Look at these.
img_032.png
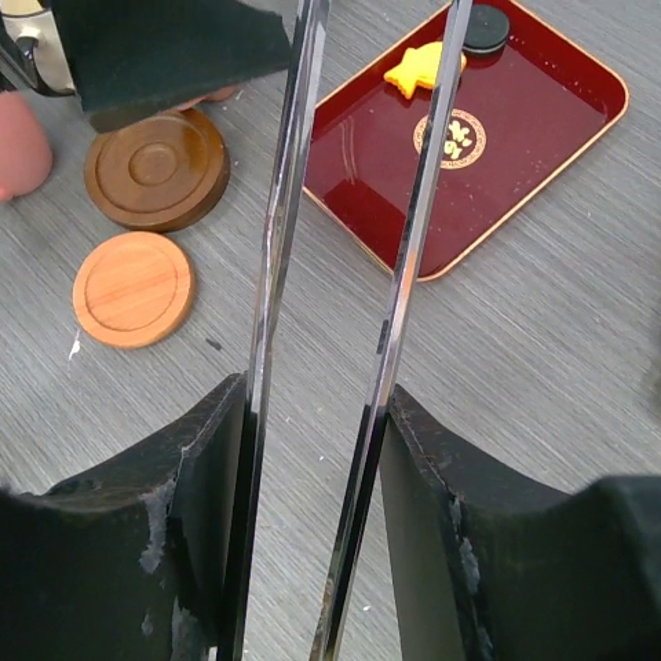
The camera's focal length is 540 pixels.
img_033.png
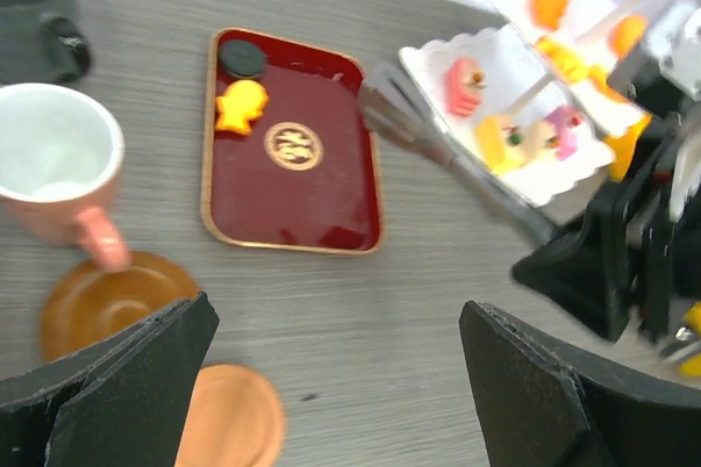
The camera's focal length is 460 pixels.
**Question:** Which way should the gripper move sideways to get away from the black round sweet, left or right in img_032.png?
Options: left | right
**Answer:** left

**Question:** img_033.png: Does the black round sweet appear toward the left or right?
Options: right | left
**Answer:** left

